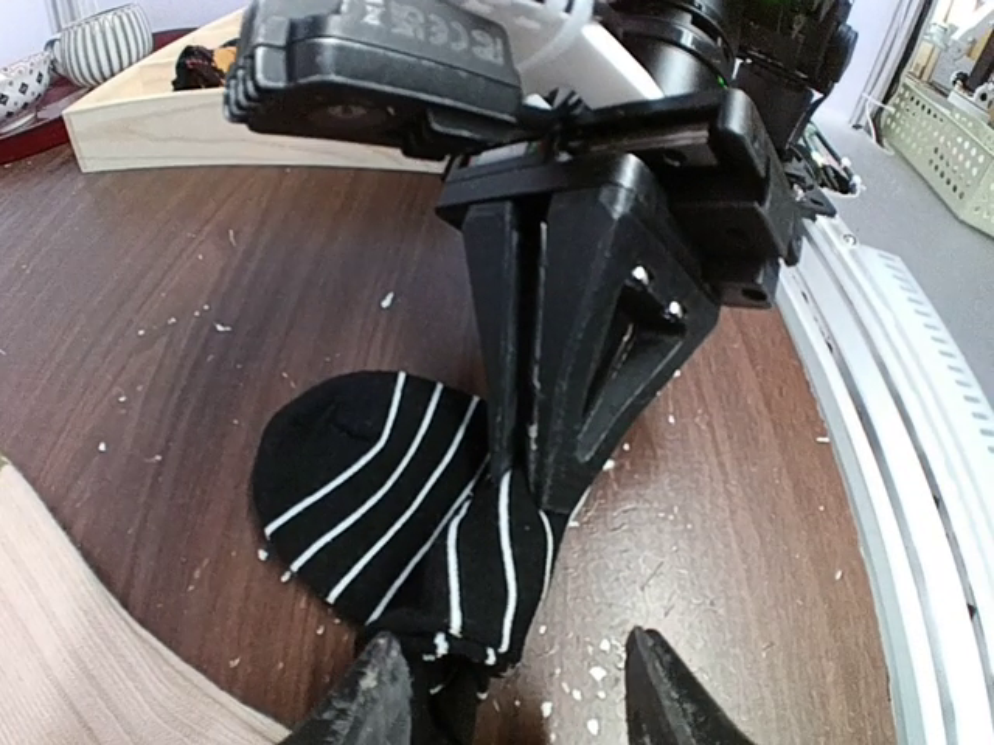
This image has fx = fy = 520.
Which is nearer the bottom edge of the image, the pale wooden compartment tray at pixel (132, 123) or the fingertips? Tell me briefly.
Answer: The fingertips are closer to the bottom edge than the pale wooden compartment tray at pixel (132, 123).
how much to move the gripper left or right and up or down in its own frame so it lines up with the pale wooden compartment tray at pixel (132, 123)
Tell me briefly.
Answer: The gripper should go 24.0 cm left and 13.6 cm up.
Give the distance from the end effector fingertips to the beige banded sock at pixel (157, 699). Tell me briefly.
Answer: Around 9.2 cm, I'd say.
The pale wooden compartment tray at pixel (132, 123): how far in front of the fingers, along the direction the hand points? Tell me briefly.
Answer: 21.8 cm ahead.
